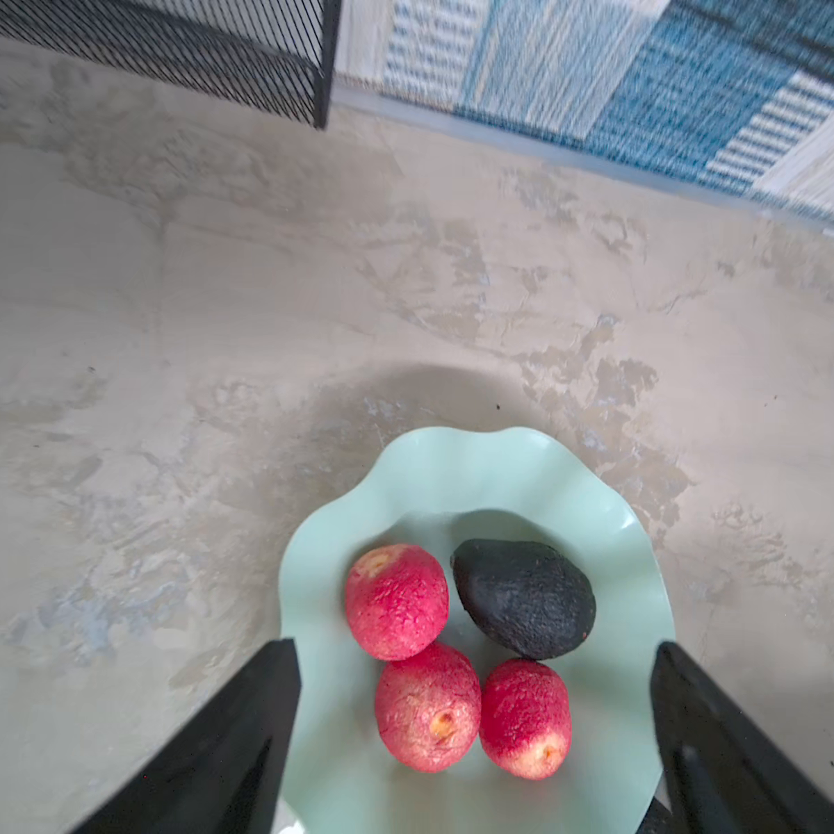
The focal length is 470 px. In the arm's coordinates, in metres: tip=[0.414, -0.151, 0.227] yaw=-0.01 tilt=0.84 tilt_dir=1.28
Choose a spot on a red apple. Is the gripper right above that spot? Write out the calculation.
Red apple: pixel (397, 595)
Where the gripper would land: (374, 614)
Offset right in the image ~ 0.010 m
Offset up in the image ~ 0.008 m
Image right, in the arm's axes = (cos(yaw), sin(yaw)) = (cos(-0.01), sin(-0.01)) = (1.000, -0.010)
Image up, in the arm's axes = (-sin(yaw), cos(yaw)) = (0.010, 1.000)
Move = offset right * image right + offset up * image up = 0.010 * (1.000, -0.010) + 0.008 * (0.010, 1.000) = (0.010, 0.008) m
Goal = tip + move = (0.414, -0.151) + (0.010, 0.008) = (0.424, -0.143) m
Length of the move = sqrt(0.010**2 + 0.008**2) = 0.013 m
Lined up (within 0.02 m)? 0.013 < 0.02, so yes
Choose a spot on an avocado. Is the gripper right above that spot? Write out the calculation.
Avocado: pixel (527, 598)
Where the gripper would land: (374, 614)
Offset right in the image ~ 0.083 m
Offset up in the image ~ 0.006 m
Image right, in the arm's axes = (cos(yaw), sin(yaw)) = (cos(-0.01), sin(-0.01)) = (1.000, -0.010)
Image up, in the arm's axes = (-sin(yaw), cos(yaw)) = (0.010, 1.000)
Move = offset right * image right + offset up * image up = 0.083 * (1.000, -0.010) + 0.006 * (0.010, 1.000) = (0.083, 0.005) m
Goal = tip + move = (0.414, -0.151) + (0.083, 0.005) = (0.497, -0.146) m
Length of the move = sqrt(0.083**2 + 0.005**2) = 0.083 m
Lined up (within 0.02 m)? 0.083 >= 0.02, so no
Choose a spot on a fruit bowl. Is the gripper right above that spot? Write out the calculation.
Fruit bowl: pixel (452, 484)
Where the gripper would land: (374, 614)
Offset right in the image ~ 0.043 m
Offset up in the image ~ 0.066 m
Image right, in the arm's axes = (cos(yaw), sin(yaw)) = (cos(-0.01), sin(-0.01)) = (1.000, -0.010)
Image up, in the arm's axes = (-sin(yaw), cos(yaw)) = (0.010, 1.000)
Move = offset right * image right + offset up * image up = 0.043 * (1.000, -0.010) + 0.066 * (0.010, 1.000) = (0.044, 0.066) m
Goal = tip + move = (0.414, -0.151) + (0.044, 0.066) = (0.458, -0.085) m
Length of the move = sqrt(0.044**2 + 0.066**2) = 0.079 m
Lined up (within 0.02 m)? 0.079 >= 0.02, so no
